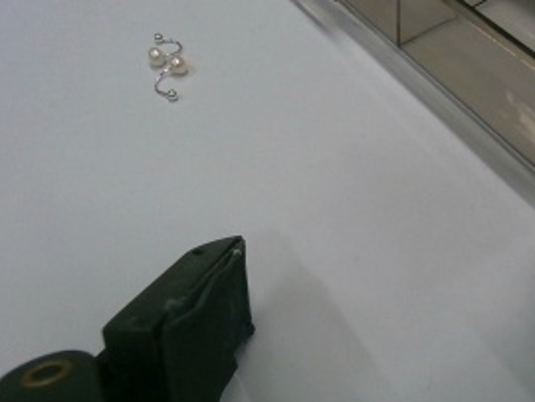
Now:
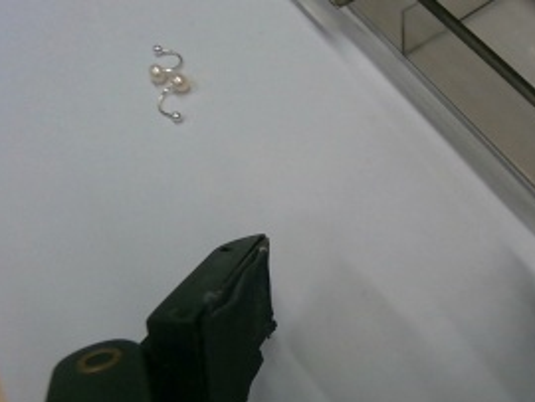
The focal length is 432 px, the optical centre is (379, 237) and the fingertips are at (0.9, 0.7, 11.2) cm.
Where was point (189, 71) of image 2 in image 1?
[188, 57]
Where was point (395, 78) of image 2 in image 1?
[390, 66]
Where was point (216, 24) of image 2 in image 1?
[218, 18]
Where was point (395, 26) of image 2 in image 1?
[390, 21]
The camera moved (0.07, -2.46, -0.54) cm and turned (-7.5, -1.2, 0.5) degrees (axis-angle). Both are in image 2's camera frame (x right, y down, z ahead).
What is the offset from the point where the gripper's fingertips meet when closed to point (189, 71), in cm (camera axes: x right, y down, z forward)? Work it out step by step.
Match in image 1: (188, 57)
Lens distortion: small
Without the rotation = (188, 57) rotated by (7.5, 1.2, -0.5) degrees = (185, -10)
Shift in y = -10 - 71 = -81 px
Pixels from centre = -10 - 237 = -247 px
Depth = (focal length * move down - pixels from centre * move ahead) / shift = (432 * (-2.46) - (-247) * (-0.54)) / (-81) = (-1062.72 - 133.38) / (-81) = -1196.1 / (-81) = 14.8 cm
Right of the camera = (x - centre x) * depth / focal length = (189 - 379) * 14.8 / 432 = -6.5 cm
Down from the camera = (y - centre y) * depth / focal length = (71 - 237) * 14.8 / 432 = -5.7 cm
From the fingertips = (right, down, depth) - fingertips = (-6.5, -5.7, 14.8) - (0.9, 0.7, 11.2) = (-7.4, -6.4, 3.6) cm
Is that point where the fingertips would close? no
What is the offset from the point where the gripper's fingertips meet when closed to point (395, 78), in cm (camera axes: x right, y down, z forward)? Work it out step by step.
Match in image 1: (390, 66)
Lens distortion: small
Without the rotation = (390, 66) rotated by (7.5, 1.2, -0.5) degrees = (398, -4)
Shift in y = -4 - 78 = -82 px
Pixels from centre = -4 - 237 = -241 px
Depth = (focal length * move down - pixels from centre * move ahead) / shift = (432 * (-2.46) - (-241) * (-0.54)) / (-82) = (-1062.72 - 130.14) / (-82) = -1192.86 / (-82) = 14.5 cm
Right of the camera = (x - centre x) * depth / focal length = (395 - 379) * 14.5 / 432 = 0.5 cm
Down from the camera = (y - centre y) * depth / focal length = (78 - 237) * 14.5 / 432 = -5.3 cm
From the fingertips = (right, down, depth) - fingertips = (0.5, -5.3, 14.5) - (0.9, 0.7, 11.2) = (-0.4, -6.0, 3.3) cm
Is that point where the fingertips would close? no
